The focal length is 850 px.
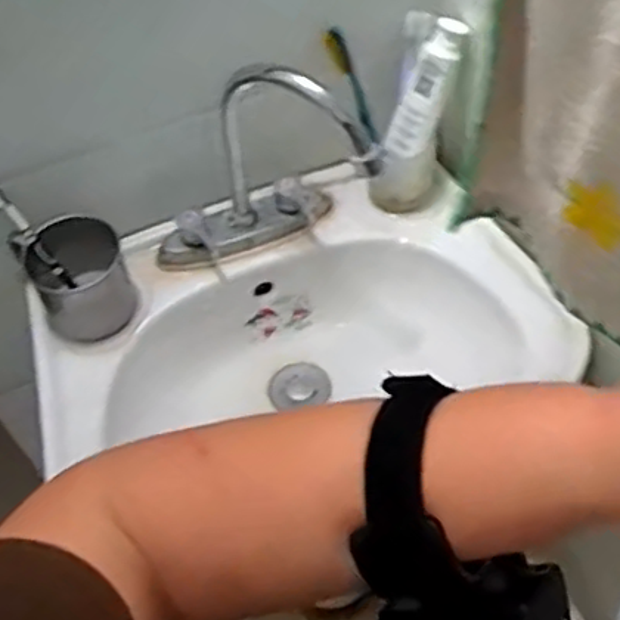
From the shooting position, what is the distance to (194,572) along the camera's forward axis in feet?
1.013

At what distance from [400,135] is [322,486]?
592mm

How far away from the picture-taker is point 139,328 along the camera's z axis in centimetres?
84.2

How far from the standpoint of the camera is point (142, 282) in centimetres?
86.7

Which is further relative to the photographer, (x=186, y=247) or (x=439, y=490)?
(x=186, y=247)

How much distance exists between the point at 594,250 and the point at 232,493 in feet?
0.857

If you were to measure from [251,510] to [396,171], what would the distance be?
1.868 ft

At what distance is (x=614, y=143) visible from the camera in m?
0.395

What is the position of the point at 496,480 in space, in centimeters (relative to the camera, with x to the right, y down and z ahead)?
(6.1, 5.5, 28.1)

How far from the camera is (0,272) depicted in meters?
0.860

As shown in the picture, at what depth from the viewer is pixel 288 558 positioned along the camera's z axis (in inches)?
12.25

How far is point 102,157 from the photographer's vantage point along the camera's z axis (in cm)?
79.7

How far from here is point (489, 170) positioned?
53.4 cm

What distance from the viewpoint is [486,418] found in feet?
0.950

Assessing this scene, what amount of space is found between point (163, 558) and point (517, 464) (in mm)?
129

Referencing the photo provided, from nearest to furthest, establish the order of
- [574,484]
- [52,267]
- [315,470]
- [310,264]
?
1. [574,484]
2. [315,470]
3. [52,267]
4. [310,264]

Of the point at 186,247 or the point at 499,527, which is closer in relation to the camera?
the point at 499,527

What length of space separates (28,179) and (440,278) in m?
0.420

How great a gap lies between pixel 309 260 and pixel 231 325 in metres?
0.107

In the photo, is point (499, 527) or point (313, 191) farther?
point (313, 191)

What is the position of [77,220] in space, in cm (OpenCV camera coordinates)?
(-22.6, -8.7, 82.4)

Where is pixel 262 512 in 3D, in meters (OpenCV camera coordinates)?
(-0.017, 0.072, 0.305)

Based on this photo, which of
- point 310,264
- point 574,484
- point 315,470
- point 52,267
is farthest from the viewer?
point 310,264
